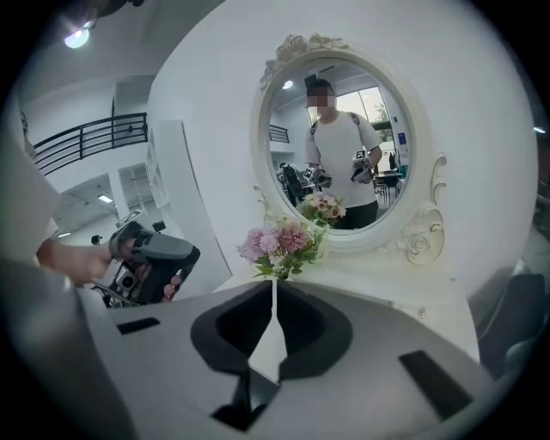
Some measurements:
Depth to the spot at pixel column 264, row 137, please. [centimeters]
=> 41.5 centimeters
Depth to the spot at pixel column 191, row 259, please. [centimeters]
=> 14.5 centimeters
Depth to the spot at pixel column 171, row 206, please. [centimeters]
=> 77.6 centimeters
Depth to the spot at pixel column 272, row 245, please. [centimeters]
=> 27.5 centimeters
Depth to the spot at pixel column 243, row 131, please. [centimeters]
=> 45.4 centimeters
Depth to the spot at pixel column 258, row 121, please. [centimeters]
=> 37.5 centimeters
